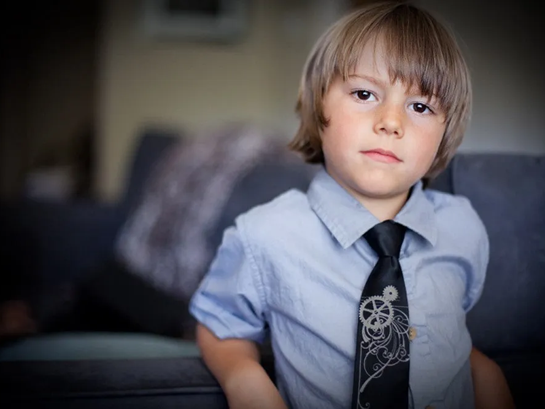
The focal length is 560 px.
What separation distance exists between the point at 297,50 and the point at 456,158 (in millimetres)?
1743

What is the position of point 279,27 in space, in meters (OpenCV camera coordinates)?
(0.04, -0.93, 2.94)

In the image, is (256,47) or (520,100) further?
(256,47)

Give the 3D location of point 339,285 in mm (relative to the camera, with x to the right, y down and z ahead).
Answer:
(83, 100, 691)

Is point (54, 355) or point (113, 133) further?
point (113, 133)

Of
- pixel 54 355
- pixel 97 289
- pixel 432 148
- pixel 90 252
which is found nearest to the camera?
pixel 432 148

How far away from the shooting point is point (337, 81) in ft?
2.33

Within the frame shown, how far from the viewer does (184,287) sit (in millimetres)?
1416

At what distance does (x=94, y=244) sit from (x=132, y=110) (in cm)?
137

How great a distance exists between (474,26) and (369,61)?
79 centimetres

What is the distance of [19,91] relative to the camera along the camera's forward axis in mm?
3716

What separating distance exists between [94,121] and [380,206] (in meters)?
3.41

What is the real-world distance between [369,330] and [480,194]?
1.09ft

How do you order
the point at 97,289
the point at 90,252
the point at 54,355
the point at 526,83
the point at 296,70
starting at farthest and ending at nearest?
the point at 296,70, the point at 90,252, the point at 97,289, the point at 526,83, the point at 54,355

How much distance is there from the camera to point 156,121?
3105 mm

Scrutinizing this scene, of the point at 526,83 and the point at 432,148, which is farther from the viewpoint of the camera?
the point at 526,83

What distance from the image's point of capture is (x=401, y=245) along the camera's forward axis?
72cm

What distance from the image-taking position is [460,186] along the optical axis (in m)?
0.87

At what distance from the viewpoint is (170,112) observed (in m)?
3.07

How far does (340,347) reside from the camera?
2.20 ft

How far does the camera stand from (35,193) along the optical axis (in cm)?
314

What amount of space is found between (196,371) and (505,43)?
1046 millimetres

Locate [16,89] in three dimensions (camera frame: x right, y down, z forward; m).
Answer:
(-1.68, -0.75, 3.69)
